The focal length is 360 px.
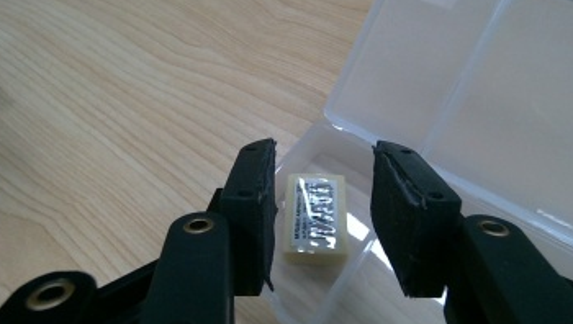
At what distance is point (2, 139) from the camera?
0.18 meters

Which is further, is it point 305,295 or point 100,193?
point 100,193

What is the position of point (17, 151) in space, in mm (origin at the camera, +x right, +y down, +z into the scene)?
(-129, -5, 173)

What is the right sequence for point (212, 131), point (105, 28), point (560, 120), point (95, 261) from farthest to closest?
1. point (105, 28)
2. point (212, 131)
3. point (95, 261)
4. point (560, 120)

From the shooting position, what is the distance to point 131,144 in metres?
0.17

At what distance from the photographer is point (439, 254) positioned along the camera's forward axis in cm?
7.4

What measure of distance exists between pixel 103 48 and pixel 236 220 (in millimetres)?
191

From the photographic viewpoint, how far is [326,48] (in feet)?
0.67

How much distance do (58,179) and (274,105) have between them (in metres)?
0.10

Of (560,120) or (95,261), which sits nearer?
(560,120)

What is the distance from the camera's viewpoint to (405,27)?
0.13 metres

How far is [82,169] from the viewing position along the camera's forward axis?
0.539 ft

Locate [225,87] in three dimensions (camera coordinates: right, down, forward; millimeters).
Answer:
(-32, -39, 189)

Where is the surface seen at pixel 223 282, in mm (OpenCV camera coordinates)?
(-10, 19, 56)

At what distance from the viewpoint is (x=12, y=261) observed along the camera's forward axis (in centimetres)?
14.0

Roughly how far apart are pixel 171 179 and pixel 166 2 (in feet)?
0.48

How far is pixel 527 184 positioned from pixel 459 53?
52mm

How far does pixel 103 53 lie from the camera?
0.700 ft

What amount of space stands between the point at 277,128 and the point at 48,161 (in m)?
0.11

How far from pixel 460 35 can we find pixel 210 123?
0.12 m

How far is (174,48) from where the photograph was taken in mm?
211

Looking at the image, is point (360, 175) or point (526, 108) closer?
point (526, 108)

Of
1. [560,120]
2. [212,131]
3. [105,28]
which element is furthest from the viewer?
[105,28]
